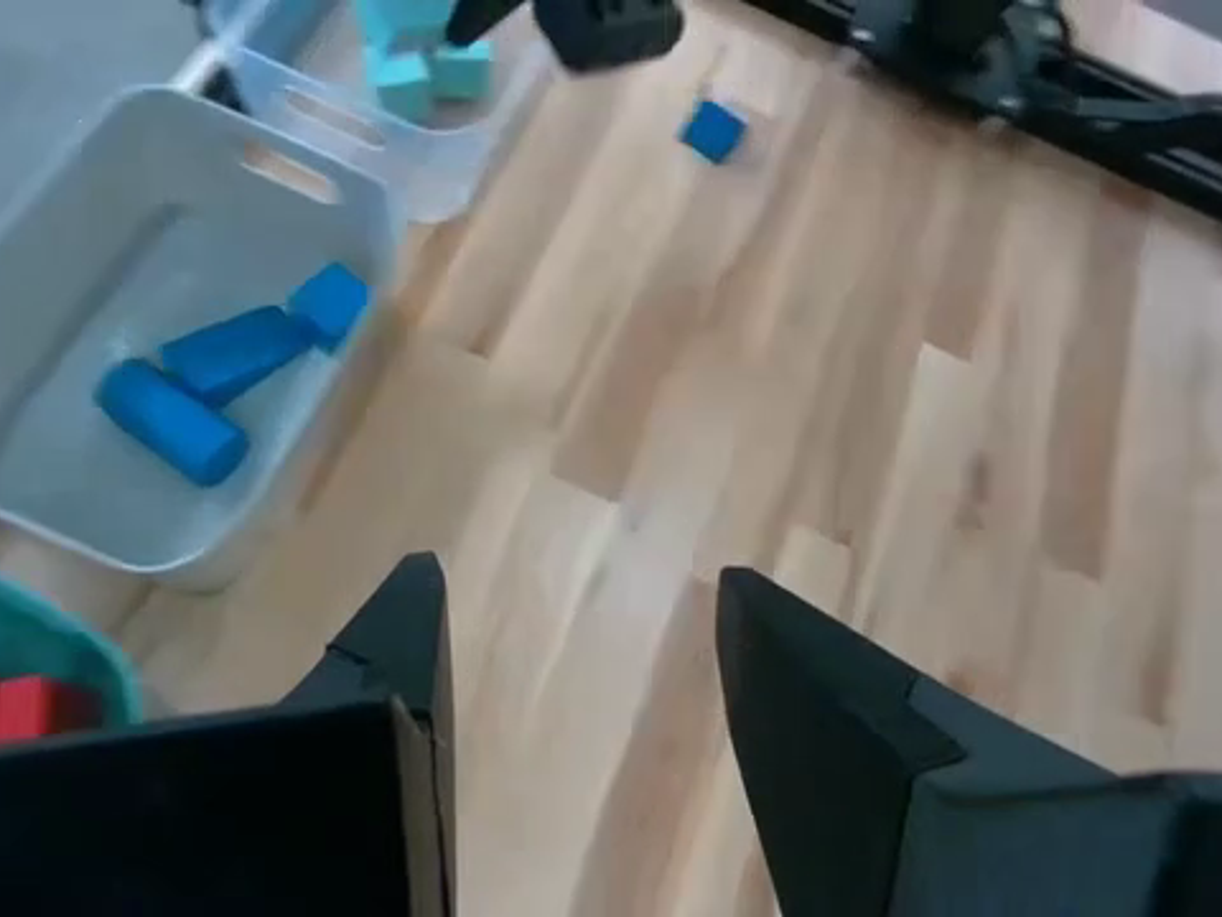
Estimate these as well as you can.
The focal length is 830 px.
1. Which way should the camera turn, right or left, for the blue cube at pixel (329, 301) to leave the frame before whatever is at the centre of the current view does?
Right.
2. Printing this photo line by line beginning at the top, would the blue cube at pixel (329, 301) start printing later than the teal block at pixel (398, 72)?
Yes.
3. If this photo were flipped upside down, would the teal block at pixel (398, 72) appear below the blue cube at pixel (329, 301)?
Yes.
